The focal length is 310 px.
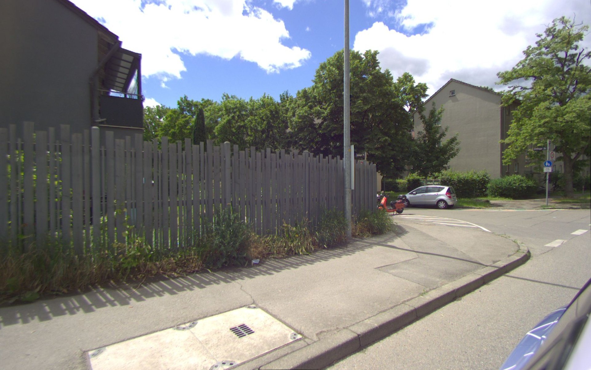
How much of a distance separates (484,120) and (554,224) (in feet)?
73.0

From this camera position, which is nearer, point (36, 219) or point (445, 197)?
point (36, 219)

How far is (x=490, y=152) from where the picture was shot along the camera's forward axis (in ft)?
99.3

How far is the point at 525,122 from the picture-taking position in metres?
26.0

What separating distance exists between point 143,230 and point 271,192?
7.54ft

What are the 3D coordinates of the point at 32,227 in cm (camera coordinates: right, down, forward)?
(-307, 52, 362)

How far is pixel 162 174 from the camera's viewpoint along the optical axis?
452 cm

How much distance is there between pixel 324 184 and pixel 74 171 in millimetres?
4649

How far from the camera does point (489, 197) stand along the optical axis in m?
25.8

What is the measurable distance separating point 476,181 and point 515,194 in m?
3.21

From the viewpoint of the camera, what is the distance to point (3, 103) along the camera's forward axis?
8.63 meters

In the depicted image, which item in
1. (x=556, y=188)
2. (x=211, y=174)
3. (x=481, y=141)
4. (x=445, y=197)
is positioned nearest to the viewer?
(x=211, y=174)

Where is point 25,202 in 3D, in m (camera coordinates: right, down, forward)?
(-3.13, 0.24, 3.60)

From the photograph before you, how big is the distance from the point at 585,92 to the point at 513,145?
5.95m

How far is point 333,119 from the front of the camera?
27619mm

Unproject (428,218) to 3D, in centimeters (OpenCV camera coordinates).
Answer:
(677, 175, 1507)

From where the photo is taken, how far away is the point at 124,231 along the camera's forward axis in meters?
4.20

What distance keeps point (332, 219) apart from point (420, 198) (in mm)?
17091

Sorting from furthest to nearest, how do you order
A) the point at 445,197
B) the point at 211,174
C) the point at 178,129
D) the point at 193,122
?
the point at 178,129
the point at 193,122
the point at 445,197
the point at 211,174

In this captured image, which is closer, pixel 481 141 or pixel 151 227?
pixel 151 227

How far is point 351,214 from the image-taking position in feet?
25.4

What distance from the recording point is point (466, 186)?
88.9ft

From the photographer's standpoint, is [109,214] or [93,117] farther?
[93,117]
